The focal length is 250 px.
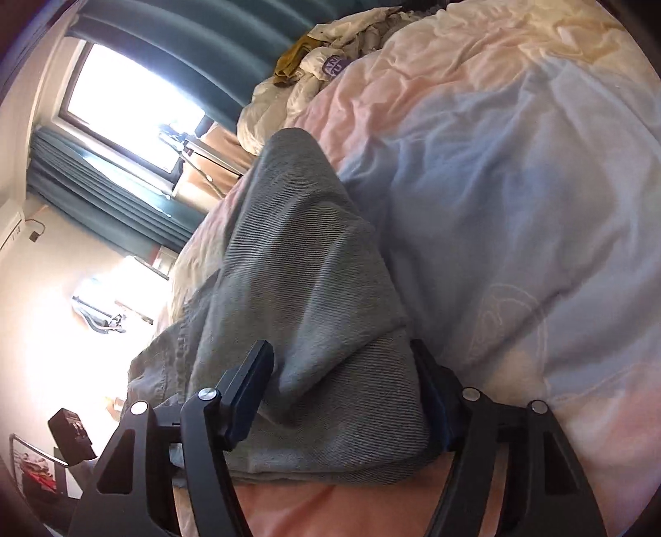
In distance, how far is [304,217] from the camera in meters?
0.114

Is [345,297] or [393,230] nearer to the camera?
[345,297]

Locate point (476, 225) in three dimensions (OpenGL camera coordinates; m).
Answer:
(0.063, 0.024, -0.100)

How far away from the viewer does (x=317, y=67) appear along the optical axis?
599mm

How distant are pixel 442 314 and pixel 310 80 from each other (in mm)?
906

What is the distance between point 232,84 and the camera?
91.2 centimetres

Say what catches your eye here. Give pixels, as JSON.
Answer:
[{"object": "bright window", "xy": [124, 95]}]

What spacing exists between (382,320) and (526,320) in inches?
2.19

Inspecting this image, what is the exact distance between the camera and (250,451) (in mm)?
110

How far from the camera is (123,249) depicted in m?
1.451

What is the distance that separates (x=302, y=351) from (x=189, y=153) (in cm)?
135.8

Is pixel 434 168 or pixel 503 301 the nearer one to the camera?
pixel 503 301

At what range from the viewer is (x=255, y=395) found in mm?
86

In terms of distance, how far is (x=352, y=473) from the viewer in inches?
3.00

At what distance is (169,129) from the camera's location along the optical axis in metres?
0.794

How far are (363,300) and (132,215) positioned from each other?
1.914 metres

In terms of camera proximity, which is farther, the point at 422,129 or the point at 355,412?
the point at 422,129

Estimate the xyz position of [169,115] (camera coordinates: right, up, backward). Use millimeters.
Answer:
(-1033, 1002, -1059)
